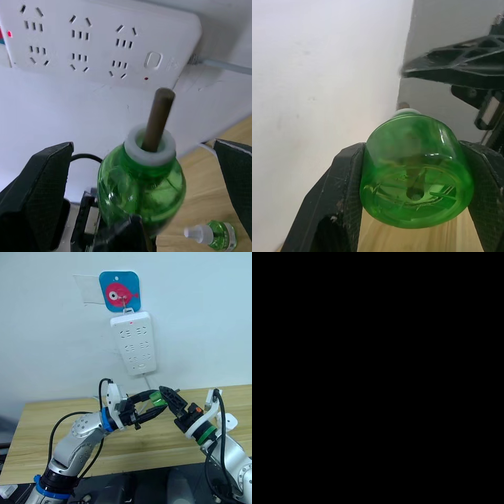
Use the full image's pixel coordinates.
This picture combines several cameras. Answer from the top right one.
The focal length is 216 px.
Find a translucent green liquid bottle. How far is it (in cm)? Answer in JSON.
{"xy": [411, 172], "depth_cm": 7.7}
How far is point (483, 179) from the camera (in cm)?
7.2
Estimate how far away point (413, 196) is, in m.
0.083
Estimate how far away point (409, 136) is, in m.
0.082
